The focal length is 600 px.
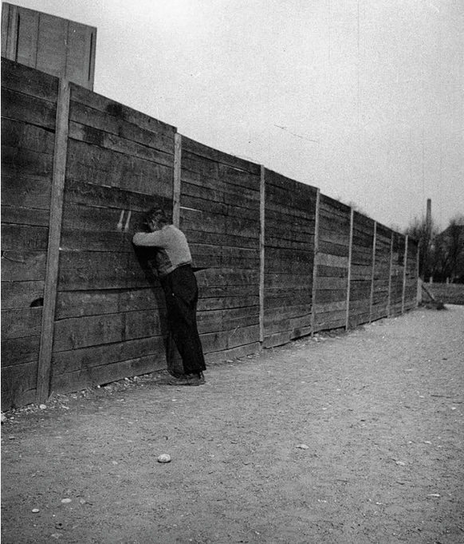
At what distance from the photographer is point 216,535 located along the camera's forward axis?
97.9 inches

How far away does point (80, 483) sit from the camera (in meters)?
2.95

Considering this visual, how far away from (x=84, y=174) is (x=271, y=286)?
13.3 ft

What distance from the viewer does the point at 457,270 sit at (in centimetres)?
4706

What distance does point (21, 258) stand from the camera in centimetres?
403

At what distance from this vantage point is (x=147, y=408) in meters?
4.53

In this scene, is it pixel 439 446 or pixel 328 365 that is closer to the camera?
pixel 439 446

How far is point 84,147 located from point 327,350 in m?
5.13

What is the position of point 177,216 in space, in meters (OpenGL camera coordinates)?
(-0.54, 0.55, -5.94)

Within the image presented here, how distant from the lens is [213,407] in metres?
4.73

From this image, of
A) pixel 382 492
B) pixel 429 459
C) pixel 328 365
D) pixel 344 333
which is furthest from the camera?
pixel 344 333

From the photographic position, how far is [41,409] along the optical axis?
4223 millimetres

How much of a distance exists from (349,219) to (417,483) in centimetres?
885

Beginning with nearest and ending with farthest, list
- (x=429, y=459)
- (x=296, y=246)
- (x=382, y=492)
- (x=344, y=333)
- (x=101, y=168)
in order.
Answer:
(x=382, y=492) < (x=429, y=459) < (x=101, y=168) < (x=296, y=246) < (x=344, y=333)

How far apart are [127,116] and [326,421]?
2973mm

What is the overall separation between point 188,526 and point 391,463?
4.87 ft

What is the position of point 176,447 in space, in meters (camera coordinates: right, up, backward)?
(-0.33, -1.06, -3.64)

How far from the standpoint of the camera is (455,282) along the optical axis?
151 feet

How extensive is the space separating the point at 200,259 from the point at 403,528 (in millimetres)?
4112

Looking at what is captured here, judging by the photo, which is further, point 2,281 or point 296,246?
point 296,246

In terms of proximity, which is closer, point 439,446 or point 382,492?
point 382,492

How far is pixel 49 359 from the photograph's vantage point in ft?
14.3

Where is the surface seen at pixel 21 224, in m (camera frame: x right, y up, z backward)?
(-1.40, 0.32, -4.02)
